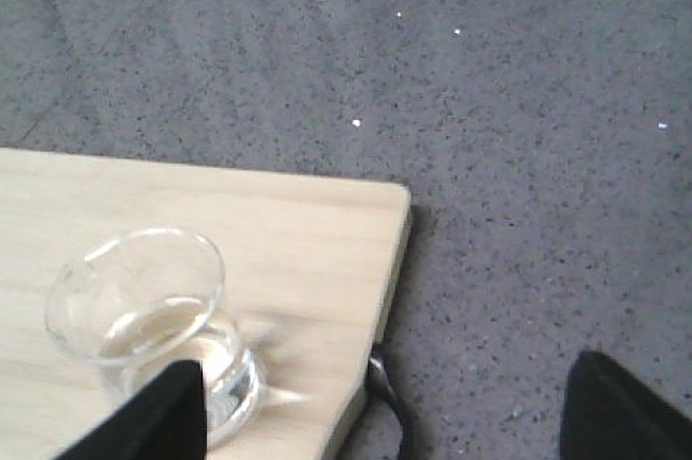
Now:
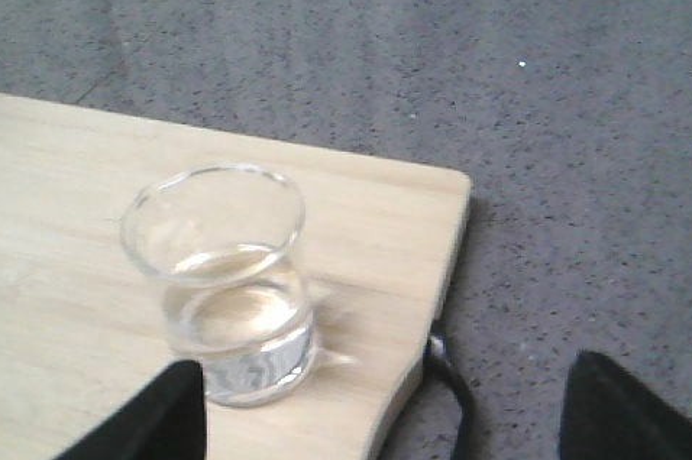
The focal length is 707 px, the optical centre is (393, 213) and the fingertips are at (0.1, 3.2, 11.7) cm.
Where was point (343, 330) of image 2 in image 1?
[286, 365]
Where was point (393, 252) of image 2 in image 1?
[333, 277]
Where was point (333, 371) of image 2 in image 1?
[276, 408]
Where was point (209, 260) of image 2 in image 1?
[141, 318]
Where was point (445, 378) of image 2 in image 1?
[386, 399]
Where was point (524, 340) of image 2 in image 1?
[465, 350]
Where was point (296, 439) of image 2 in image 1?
out of view
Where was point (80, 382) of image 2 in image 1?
[33, 444]
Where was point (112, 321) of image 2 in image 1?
[60, 378]
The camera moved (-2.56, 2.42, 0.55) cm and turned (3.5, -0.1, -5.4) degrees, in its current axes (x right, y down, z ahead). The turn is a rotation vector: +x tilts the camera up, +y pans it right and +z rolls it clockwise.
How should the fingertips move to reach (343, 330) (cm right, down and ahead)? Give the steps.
Same point in image 1: (286, 365)
Lens distortion: small
With the camera's turn undone = (286, 365) rotated by (-3.5, 0.1, 5.4) degrees = (270, 400)
Parallax in x = 270 - 343 = -73 px
Pixels from centre = 270 - 393 = -123 px
Depth = (focal length · move right - pixels from centre · move ahead) / parallax = (707 · (-2.56) - (-123) · 0.55) / (-73) = (-1809.92 - (-67.65)) / (-73) = -1742.27 / (-73) = 23.9 cm
Right of the camera = (x - centre x) · depth / focal length = (343 - 393) · 23.9 / 707 = -1.7 cm
Down from the camera = (y - centre y) · depth / focal length = (330 - 213) · 23.9 / 707 = 4.0 cm
Offset = (right, down, depth) - fingertips = (-1.7, 4.0, 23.9) - (0.1, 3.2, 11.7) = (-1.8, 0.8, 12.2) cm
Would the fingertips close on that exact spot? no
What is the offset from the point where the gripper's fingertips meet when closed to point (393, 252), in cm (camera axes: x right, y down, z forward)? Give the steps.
Same point in image 1: (333, 277)
Lens distortion: small
With the camera's turn undone = (333, 277) rotated by (-3.5, 0.1, 5.4) degrees = (326, 315)
Parallax in x = 326 - 393 = -67 px
Pixels from centre = 326 - 393 = -67 px
Depth = (focal length · move right - pixels from centre · move ahead) / parallax = (707 · (-2.56) - (-67) · 0.55) / (-67) = (-1809.92 - (-36.85)) / (-67) = -1773.07 / (-67) = 26.5 cm
Right of the camera = (x - centre x) · depth / focal length = (393 - 393) · 26.5 / 707 = 0.0 cm
Down from the camera = (y - centre y) · depth / focal length = (252 - 213) · 26.5 / 707 = 1.5 cm
Offset = (right, down, depth) - fingertips = (0.0, 1.5, 26.5) - (0.1, 3.2, 11.7) = (-0.1, -1.7, 14.8) cm
Would the fingertips close on that exact spot? no
